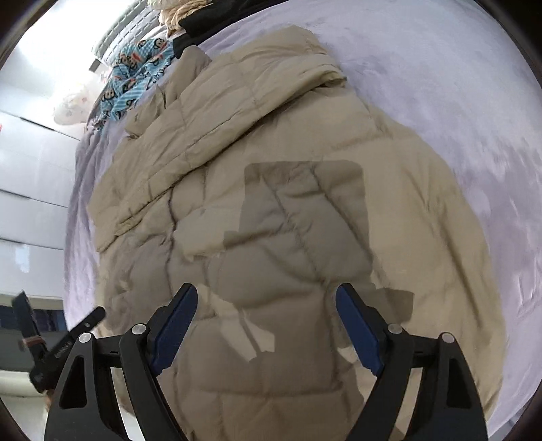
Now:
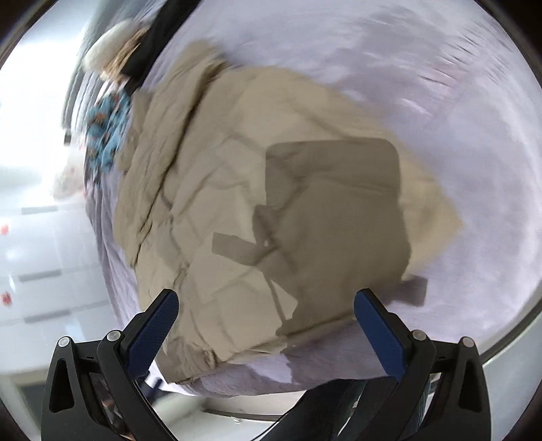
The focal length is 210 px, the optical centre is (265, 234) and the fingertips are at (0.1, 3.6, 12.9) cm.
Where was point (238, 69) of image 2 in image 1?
[363, 101]
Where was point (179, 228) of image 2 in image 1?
[182, 270]
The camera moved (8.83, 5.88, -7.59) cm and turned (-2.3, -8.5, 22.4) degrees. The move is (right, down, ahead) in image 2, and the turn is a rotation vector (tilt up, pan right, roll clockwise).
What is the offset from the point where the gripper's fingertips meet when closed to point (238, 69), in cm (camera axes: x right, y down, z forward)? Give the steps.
In image 1: (363, 101)
Lens distortion: too large to triangulate
Estimated depth: about 19.3 cm
Right of the camera: about -3.2 cm
Down from the camera: about -20.0 cm
Offset = (right, down, depth) - fingertips = (-3.2, -20.0, 19.3) - (0.1, 3.6, 12.9) = (-3.3, -23.6, 6.4) cm
Between the fingers? no
